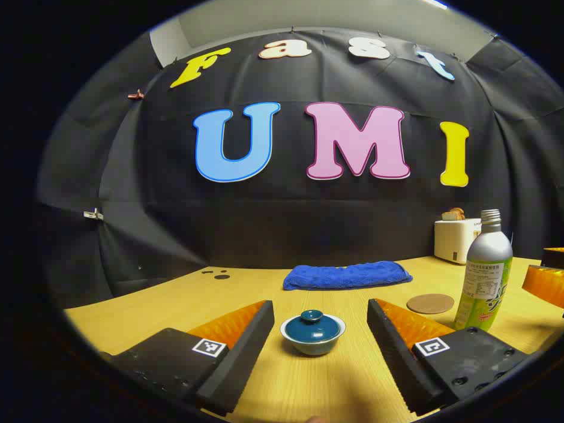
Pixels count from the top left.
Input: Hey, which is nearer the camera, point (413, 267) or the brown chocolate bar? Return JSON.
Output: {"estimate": null}
